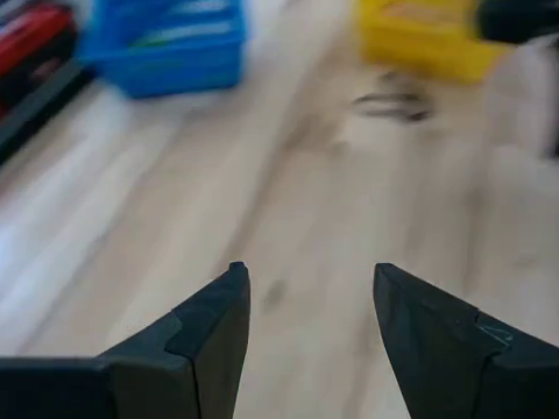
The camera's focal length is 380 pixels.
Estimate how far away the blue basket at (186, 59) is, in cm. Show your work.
Actual span: about 14.6 cm
Edge pixels: (79, 48), (242, 48)
Span in pixels = 242 - 79 = 163 px
Distance = focal length * actual span / span in pixels = 380 * 14.6 / 163 = 34.0 cm
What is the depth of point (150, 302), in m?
0.261
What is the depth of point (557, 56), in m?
0.238
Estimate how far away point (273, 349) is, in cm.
23.9
